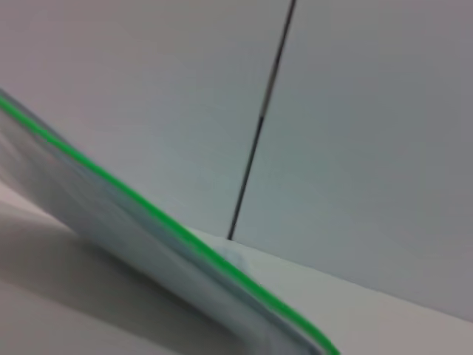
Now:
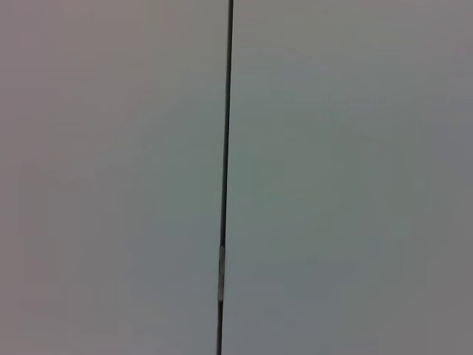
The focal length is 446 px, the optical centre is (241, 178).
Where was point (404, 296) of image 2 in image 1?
[441, 147]
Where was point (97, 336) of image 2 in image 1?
[146, 125]
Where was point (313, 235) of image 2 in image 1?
[367, 70]
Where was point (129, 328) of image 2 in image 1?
[176, 124]
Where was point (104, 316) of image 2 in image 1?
[155, 109]
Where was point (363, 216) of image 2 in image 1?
[424, 60]
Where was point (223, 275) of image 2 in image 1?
[270, 93]
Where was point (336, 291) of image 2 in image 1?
[375, 130]
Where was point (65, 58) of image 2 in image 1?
out of view
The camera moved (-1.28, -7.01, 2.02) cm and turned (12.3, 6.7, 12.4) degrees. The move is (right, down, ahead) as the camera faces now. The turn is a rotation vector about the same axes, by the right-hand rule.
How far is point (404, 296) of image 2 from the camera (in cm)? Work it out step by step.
In image 1: (441, 147)
Lens distortion: small
Corrected for the turn = (441, 147) rotated by (-12.3, -6.7, -12.4) degrees = (381, 207)
Parallax in y = 207 - 296 = -89 px
Pixels from centre = 207 - 178 = 29 px
Depth = (focal length * move down - pixels from centre * move ahead) / parallax = (446 * (-7.01) - 29 * 2.02) / (-89) = (-3126.46 - 58.58) / (-89) = -3185.04 / (-89) = 35.8 cm
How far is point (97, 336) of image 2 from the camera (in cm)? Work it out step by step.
In image 1: (146, 125)
Lens distortion: small
Corrected for the turn = (146, 125) rotated by (-12.3, -6.7, -12.4) degrees = (91, 249)
Parallax in y = 249 - 336 = -87 px
Pixels from centre = 249 - 178 = 71 px
Depth = (focal length * move down - pixels from centre * move ahead) / parallax = (446 * (-7.01) - 71 * 2.02) / (-87) = (-3126.46 - 143.42) / (-87) = -3269.88 / (-87) = 37.6 cm
